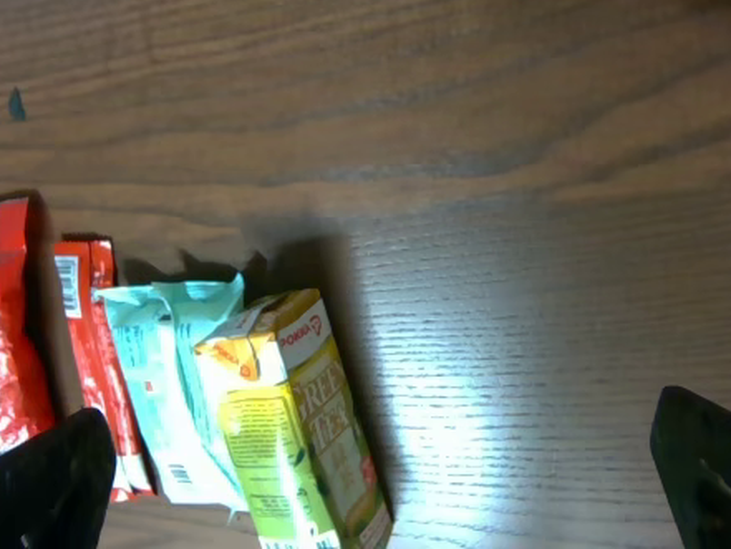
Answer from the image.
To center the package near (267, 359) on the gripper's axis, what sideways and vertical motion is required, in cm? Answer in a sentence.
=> The gripper should go 3.9cm left and 5.4cm down.
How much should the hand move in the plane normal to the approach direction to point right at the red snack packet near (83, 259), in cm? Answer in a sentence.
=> The gripper should go 15.0cm left and 5.1cm down.
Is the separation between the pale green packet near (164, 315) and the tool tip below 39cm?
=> Yes.
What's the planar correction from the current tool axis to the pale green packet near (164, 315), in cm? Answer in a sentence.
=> You'd move 9.6cm left and 6.3cm down.
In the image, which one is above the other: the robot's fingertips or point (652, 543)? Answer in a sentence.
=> In the image, the robot's fingertips are above point (652, 543).
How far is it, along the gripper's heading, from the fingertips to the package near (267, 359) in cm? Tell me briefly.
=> The package near (267, 359): 10.0cm.
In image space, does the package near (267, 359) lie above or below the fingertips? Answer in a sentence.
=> The package near (267, 359) appears above the fingertips in the 2D image.
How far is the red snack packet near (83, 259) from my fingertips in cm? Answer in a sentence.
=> The red snack packet near (83, 259) is 24.0cm away.
